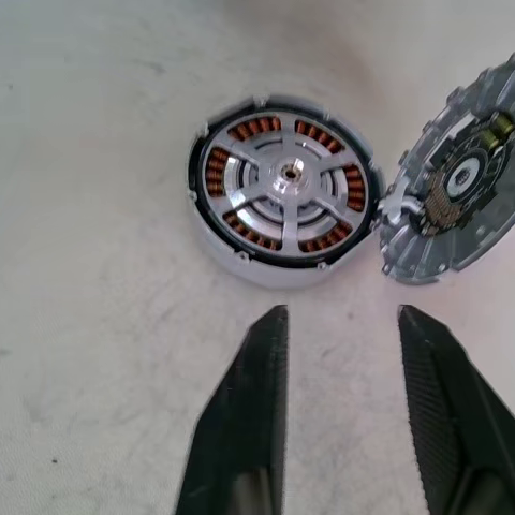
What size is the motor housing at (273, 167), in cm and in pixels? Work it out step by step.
Physical size ≈ 8.9 cm
Opposite edges: (241, 103), (327, 275)
Apparent size = √((327 - 241)² + (275 - 103)²) = 192 px
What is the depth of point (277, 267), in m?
0.17
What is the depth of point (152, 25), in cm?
24.3
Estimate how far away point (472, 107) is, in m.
0.16
